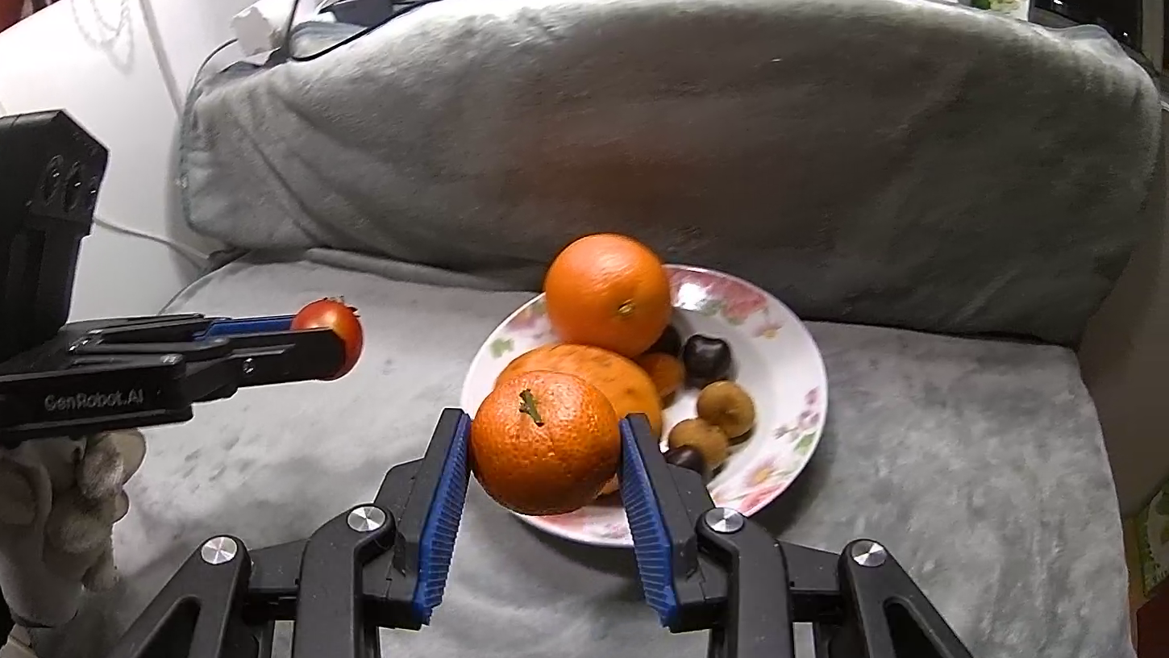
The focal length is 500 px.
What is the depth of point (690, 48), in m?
0.216
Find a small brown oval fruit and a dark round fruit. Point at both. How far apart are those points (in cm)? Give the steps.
Small brown oval fruit: at (725, 403), depth: about 21.3 cm
Dark round fruit: at (706, 356), depth: about 24.3 cm
Gap across the image: about 1.9 cm
Depth gap = 24.3 - 21.3 = 3.0 cm
Distance = sqrt(gap across the image^2 + depth gap^2) = sqrt(1.9^2 + 3.0^2) = 3.6 cm
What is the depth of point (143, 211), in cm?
42.6
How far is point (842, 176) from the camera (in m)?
0.220
